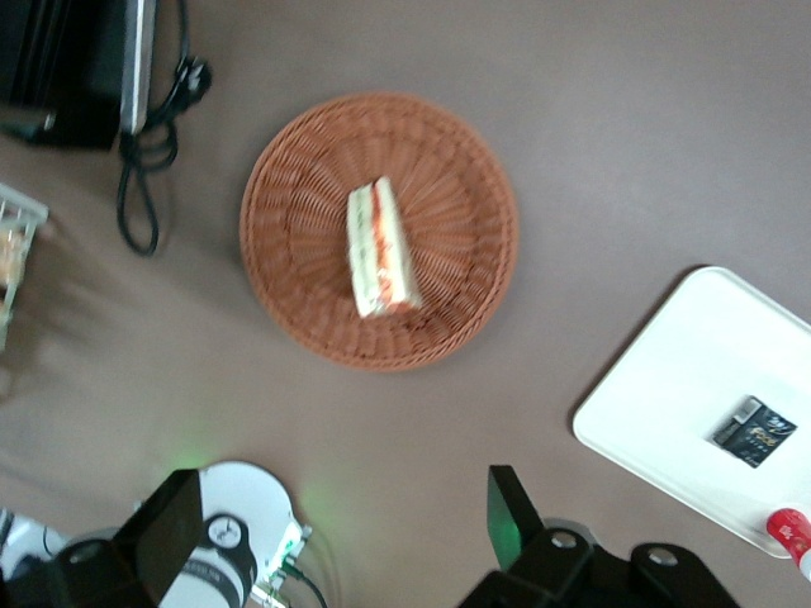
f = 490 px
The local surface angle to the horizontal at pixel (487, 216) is 58°.
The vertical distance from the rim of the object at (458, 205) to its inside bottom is 4 cm.
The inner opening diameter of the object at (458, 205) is 28 cm.
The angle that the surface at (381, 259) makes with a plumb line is 48°.
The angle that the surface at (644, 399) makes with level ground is 0°.
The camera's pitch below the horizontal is 74°.
